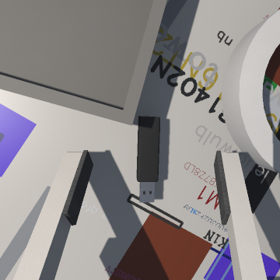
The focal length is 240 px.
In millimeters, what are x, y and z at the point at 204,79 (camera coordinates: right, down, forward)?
(39, -37, 142)

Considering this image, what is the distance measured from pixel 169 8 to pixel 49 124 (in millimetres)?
93

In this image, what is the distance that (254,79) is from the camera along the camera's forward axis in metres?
0.12

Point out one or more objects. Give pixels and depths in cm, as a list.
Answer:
- plug [148, 156]: 13.3 cm

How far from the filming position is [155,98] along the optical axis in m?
0.14

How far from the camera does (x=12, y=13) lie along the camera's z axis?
131 mm

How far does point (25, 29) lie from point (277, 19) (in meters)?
0.13

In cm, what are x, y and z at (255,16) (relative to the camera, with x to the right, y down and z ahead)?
(7.1, -7.6, 14.0)

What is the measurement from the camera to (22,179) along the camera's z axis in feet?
0.46

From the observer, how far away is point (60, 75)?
5.30 inches

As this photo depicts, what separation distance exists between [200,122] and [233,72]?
0.114ft

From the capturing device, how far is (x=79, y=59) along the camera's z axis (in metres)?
0.13

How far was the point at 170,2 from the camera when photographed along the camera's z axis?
0.14m

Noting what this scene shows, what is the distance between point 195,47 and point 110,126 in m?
0.07

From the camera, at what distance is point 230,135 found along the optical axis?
14.6 centimetres
